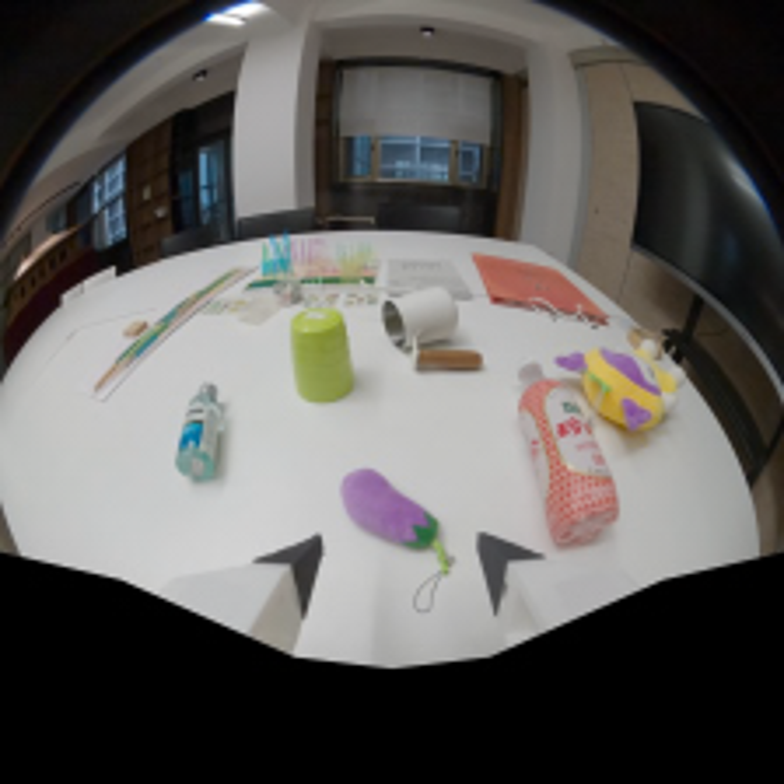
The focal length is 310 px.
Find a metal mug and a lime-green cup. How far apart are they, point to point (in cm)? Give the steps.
Metal mug: pixel (421, 316), depth: about 38.5 cm
Lime-green cup: pixel (320, 355), depth: about 30.9 cm
Difference in the image plane: about 12.7 cm
Depth difference = 38.5 - 30.9 = 7.6 cm
Straight-line distance = sqrt(difference in the image plane^2 + depth difference^2) = sqrt(12.7^2 + 7.6^2) = 14.8 cm
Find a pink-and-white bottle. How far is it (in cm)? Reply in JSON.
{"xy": [568, 460], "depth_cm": 20.8}
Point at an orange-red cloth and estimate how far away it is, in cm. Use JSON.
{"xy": [537, 285], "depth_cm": 66.9}
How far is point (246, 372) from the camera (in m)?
0.385
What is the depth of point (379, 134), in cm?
312.8
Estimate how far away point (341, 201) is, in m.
3.814
